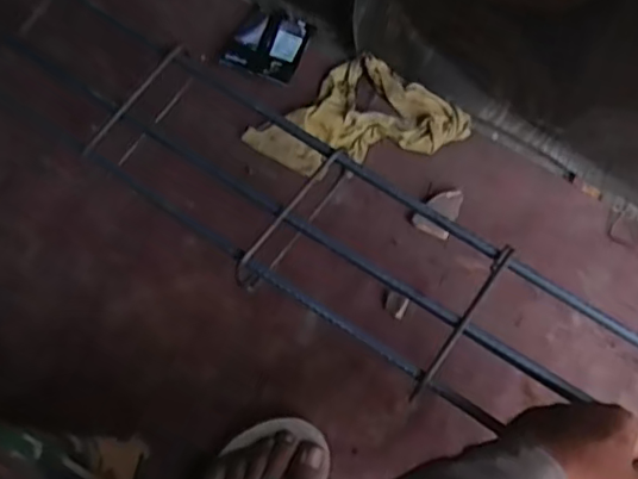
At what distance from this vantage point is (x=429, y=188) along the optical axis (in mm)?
830

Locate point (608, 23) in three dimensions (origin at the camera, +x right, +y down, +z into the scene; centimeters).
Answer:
(26.1, -19.5, 62.6)

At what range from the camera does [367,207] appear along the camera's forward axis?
816mm

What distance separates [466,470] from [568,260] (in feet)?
1.51

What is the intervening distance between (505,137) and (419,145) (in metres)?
0.10

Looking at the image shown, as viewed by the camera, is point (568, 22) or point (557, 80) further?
point (557, 80)

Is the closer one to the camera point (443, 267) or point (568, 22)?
point (568, 22)

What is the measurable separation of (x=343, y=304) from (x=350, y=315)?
1.4 cm

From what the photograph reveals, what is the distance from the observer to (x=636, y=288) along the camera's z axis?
770 mm

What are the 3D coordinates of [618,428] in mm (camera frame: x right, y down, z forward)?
(204, 128, 474)

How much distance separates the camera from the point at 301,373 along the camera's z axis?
0.75 m

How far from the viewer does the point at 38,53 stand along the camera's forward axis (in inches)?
32.77

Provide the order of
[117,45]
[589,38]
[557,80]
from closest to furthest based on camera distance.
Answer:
[589,38] < [557,80] < [117,45]

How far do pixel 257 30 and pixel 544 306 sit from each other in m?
0.49

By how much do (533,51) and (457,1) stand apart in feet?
0.32

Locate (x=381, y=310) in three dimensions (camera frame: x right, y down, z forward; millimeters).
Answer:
(69, 78, 774)

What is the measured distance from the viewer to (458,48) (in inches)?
31.05

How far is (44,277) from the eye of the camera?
798 millimetres

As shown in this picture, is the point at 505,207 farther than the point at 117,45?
No

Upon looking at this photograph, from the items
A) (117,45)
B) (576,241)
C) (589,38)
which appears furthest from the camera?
(117,45)

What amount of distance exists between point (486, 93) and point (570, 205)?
164 mm

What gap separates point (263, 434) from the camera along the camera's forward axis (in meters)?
0.71

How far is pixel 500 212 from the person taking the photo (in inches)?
32.23
